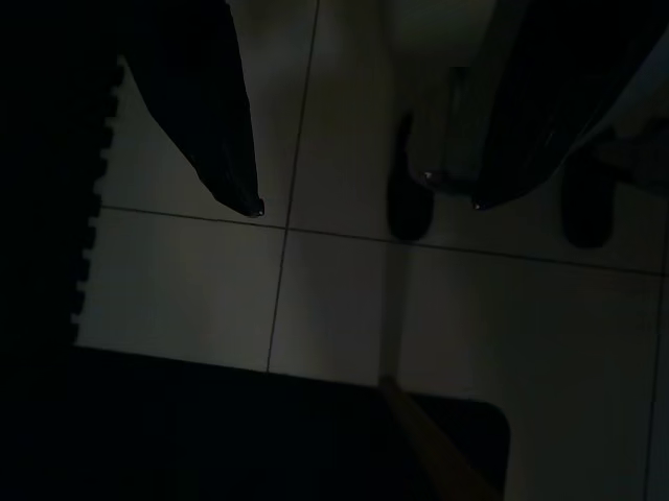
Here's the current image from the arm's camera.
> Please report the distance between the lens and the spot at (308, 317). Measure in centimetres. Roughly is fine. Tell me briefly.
Approximately 67 cm.
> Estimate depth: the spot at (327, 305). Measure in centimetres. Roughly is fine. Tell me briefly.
Looks like 67 cm.
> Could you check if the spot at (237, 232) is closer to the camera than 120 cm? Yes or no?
yes
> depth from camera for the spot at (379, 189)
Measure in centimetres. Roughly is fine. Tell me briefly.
Around 67 cm.
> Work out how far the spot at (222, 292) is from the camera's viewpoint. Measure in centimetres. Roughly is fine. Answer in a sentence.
The camera is 68 cm from the spot at (222, 292).
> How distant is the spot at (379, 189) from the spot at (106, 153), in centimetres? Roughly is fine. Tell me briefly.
approx 48 cm
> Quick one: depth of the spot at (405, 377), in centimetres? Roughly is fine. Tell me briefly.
66 cm.
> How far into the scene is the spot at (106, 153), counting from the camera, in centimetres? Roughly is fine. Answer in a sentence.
The spot at (106, 153) sits about 72 cm away.
